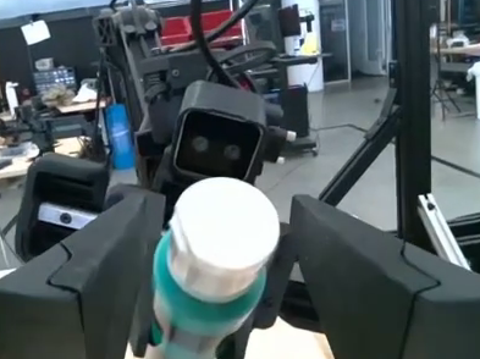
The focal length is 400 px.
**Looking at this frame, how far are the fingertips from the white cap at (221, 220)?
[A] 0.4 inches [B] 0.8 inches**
[A] 0.4 inches

